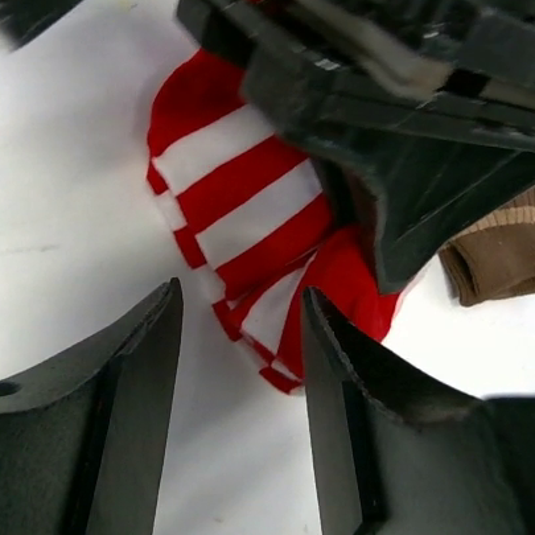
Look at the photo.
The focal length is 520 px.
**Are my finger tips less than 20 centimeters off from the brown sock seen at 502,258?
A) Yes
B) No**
A

